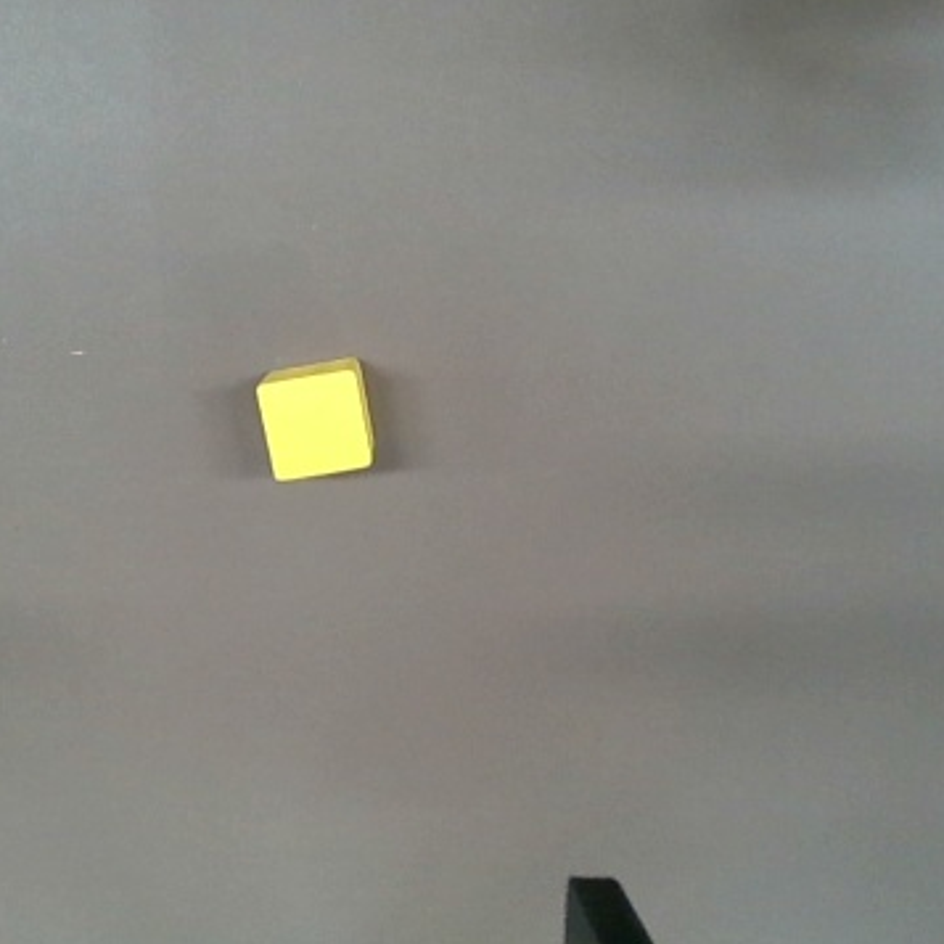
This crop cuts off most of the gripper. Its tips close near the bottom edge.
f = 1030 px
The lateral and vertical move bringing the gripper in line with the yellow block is 0.001 metres right and 0.077 metres up.
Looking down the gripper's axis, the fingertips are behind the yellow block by 0.353 metres.
